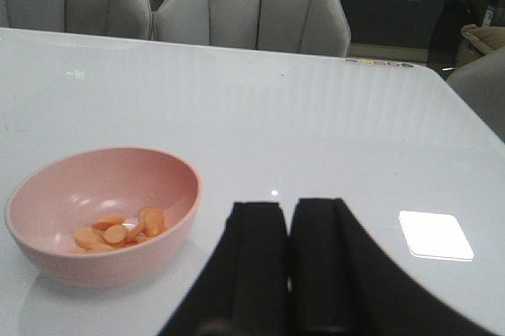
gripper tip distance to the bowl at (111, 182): 294 millimetres
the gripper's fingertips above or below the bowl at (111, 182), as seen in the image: below
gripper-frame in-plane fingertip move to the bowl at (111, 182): left 147 millimetres and down 112 millimetres
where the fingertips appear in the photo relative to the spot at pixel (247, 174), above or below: below
